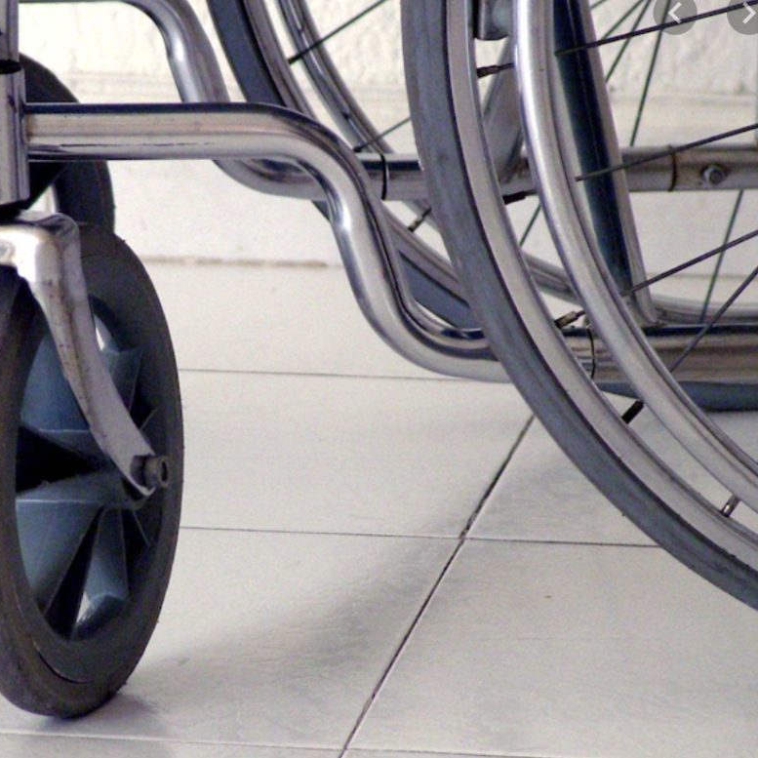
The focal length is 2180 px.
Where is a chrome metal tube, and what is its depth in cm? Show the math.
Pixel: (282, 144)
Endpoints: (38, 105), (501, 373)
Apparent span = sqrt((501 - 38)**2 + (373 - 105)**2) = 535 px
Physical span ~ 21.9 cm
Distance from the camera = focal length * physical span / apparent span = 2180 * 21.9 / 535 = 89.2 cm
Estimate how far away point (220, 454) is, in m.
1.15
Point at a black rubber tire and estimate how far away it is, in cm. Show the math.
Pixel: (22, 455)
Endpoints: (43, 710), (87, 226)
Apparent span = sqrt((87 - 43)**2 + (710 - 226)**2) = 486 px
Physical span ~ 19.3 cm
Distance from the camera = focal length * physical span / apparent span = 2180 * 19.3 / 486 = 86.6 cm
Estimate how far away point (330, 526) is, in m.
1.06
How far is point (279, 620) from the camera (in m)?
0.98
